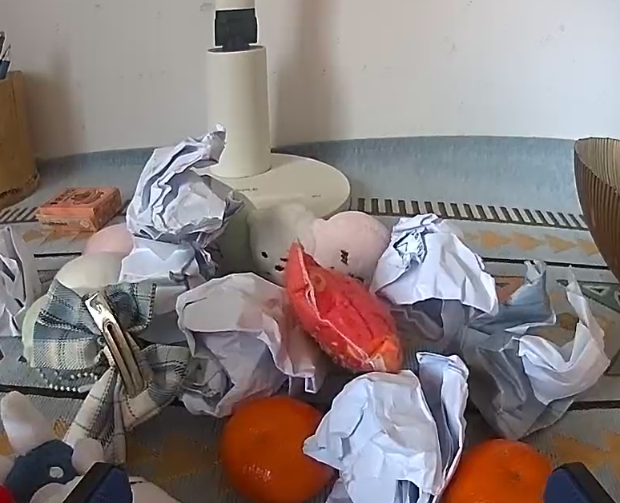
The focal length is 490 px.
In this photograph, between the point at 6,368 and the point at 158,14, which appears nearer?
the point at 6,368

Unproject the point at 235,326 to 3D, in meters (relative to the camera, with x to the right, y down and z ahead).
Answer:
(-0.024, 0.024, 0.158)

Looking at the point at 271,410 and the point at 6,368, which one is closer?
the point at 271,410

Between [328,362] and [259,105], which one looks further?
[259,105]

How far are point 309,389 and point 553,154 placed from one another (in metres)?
0.371

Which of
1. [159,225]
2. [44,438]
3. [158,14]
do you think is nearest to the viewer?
[44,438]

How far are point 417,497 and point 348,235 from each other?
0.131 meters

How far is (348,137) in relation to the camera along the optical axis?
44.7 centimetres

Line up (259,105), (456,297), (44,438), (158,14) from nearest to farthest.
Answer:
(44,438) < (456,297) < (259,105) < (158,14)

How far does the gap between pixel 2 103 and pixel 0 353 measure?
0.259 metres

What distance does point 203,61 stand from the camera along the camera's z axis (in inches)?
16.46

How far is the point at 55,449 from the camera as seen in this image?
0.144 m

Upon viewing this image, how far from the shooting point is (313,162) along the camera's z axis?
0.409 meters

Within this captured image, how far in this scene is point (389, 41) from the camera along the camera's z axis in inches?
15.83

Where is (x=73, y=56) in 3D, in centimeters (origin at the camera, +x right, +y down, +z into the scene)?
(-22.8, -19.7, 41.6)

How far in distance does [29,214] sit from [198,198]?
10.34 inches

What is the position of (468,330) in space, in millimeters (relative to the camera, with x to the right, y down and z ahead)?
(68, 33, 204)

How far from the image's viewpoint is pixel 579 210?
38.3cm

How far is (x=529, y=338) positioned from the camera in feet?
0.558

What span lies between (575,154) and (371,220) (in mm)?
135

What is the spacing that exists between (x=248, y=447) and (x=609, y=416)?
0.535 ft

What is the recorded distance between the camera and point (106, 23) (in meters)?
0.401

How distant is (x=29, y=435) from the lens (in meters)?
0.144
